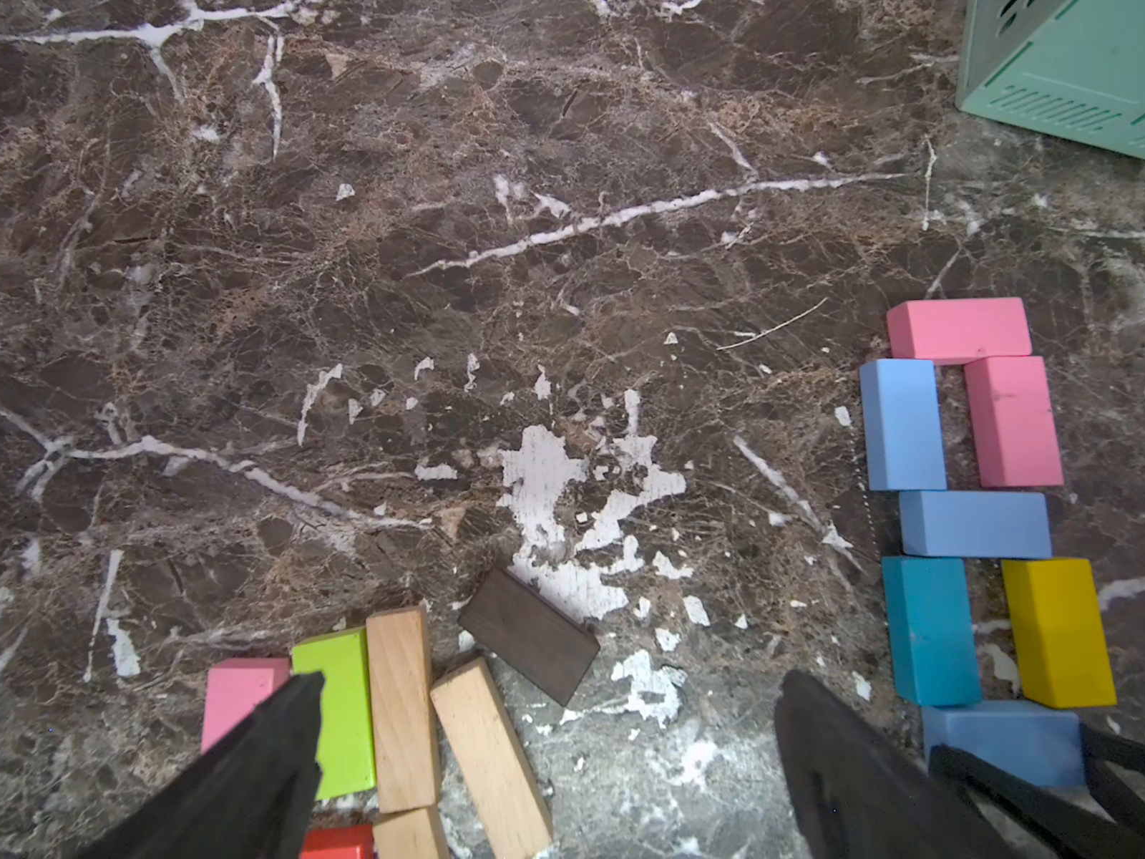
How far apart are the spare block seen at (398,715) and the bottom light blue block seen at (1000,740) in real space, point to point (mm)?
The distance is about 267 mm.
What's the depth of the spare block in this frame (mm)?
Roughly 208 mm from the viewpoint.
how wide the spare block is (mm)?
It's about 26 mm across.
